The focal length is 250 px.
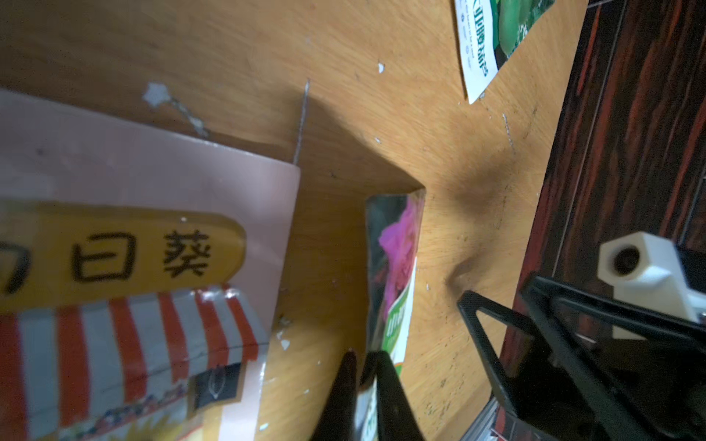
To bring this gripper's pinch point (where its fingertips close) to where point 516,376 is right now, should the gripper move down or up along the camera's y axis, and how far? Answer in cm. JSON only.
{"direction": "down", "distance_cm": 5.3}

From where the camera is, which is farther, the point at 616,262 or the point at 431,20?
the point at 616,262

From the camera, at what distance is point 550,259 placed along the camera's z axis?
0.404 metres

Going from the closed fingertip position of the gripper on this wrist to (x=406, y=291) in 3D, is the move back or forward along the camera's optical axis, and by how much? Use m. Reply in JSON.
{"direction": "forward", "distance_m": 0.051}

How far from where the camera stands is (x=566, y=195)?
391 millimetres

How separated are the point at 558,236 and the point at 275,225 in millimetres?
463

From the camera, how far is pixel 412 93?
0.127 m

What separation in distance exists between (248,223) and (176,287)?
0.026 meters

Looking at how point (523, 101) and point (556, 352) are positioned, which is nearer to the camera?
point (556, 352)

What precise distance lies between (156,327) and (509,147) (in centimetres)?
27.4

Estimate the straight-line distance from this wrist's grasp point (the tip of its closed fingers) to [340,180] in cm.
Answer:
6.9

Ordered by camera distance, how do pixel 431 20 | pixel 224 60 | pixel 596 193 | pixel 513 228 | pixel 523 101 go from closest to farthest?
pixel 224 60 < pixel 431 20 < pixel 523 101 < pixel 513 228 < pixel 596 193

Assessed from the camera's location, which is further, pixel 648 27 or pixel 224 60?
pixel 648 27

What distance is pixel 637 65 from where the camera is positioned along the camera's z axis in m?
0.340

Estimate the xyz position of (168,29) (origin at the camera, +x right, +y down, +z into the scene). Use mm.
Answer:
(-48, -45, 61)

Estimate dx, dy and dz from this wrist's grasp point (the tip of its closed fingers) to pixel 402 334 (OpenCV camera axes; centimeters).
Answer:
(2.7, 1.8, 6.5)

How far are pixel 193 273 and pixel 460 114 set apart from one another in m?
0.167

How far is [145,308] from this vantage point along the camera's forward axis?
0.067 meters

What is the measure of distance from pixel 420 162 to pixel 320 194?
7.0 centimetres

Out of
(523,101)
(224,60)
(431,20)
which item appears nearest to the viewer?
(224,60)

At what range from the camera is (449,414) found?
279 millimetres

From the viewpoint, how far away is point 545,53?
0.247 metres

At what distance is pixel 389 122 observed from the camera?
0.120m

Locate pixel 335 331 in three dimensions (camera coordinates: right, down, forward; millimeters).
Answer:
(-13, 52, 125)

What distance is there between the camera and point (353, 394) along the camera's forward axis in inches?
2.79

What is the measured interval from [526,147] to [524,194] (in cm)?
6.6

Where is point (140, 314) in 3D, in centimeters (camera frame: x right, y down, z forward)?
(-5.9, 2.3, 6.6)
